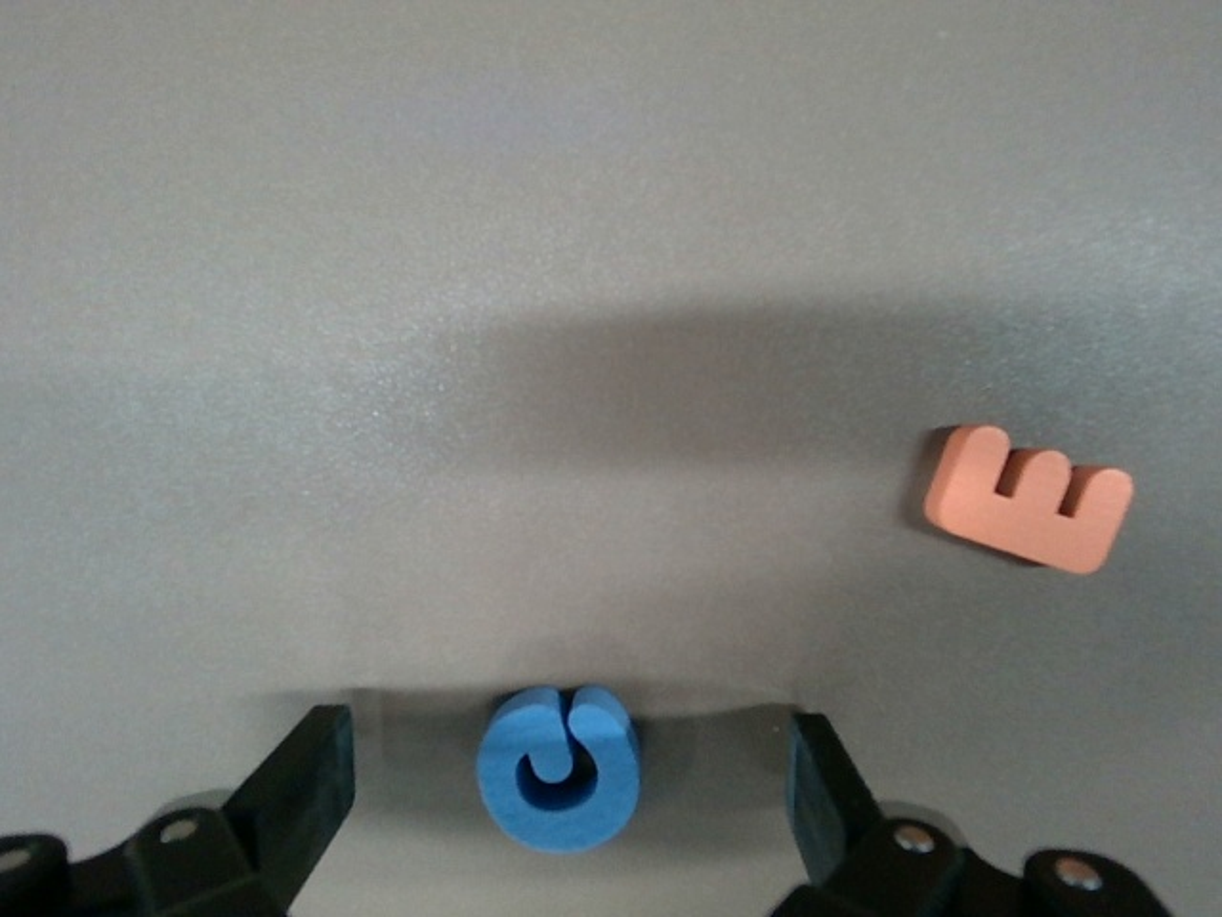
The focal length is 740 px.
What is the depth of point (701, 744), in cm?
15.0
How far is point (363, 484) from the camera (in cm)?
14.7
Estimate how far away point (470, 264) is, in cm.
14.0
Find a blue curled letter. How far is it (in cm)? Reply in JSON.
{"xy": [558, 774], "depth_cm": 14.6}
